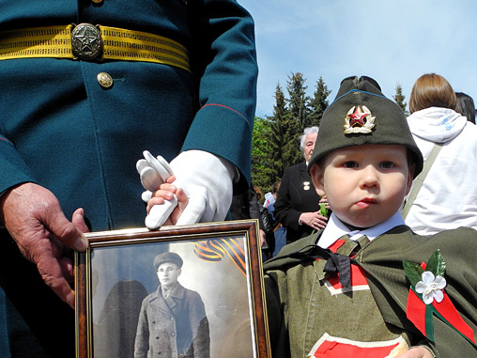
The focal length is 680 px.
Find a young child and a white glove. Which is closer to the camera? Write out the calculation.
Young child: pixel (374, 322), depth: about 101.4 cm
White glove: pixel (193, 183), depth: about 90.4 cm
Comparison: 90.4 < 101.4
Closer: white glove
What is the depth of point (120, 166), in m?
0.933
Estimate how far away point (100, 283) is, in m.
0.838
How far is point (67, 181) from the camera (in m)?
0.909
